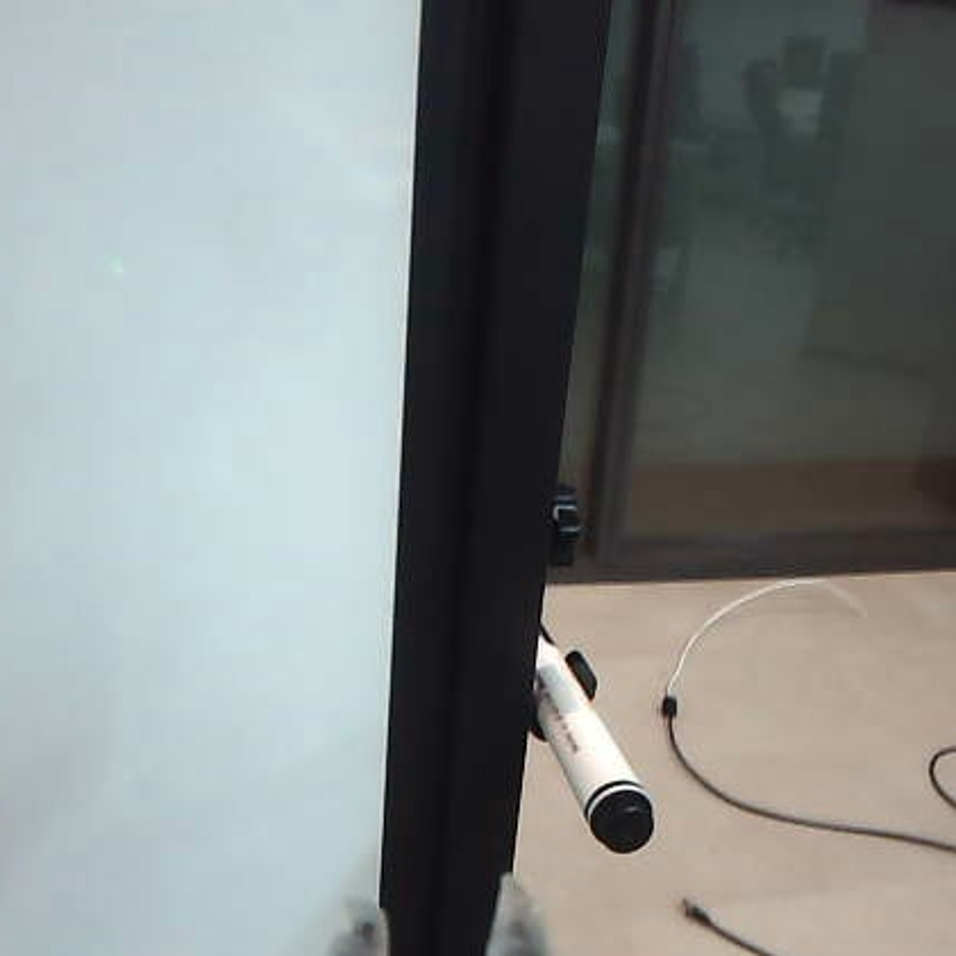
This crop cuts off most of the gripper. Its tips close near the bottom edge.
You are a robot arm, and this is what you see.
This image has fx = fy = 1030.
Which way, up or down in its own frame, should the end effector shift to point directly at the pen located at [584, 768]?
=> down
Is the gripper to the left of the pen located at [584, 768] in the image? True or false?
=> true
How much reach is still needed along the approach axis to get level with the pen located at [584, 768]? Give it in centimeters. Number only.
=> 12.1
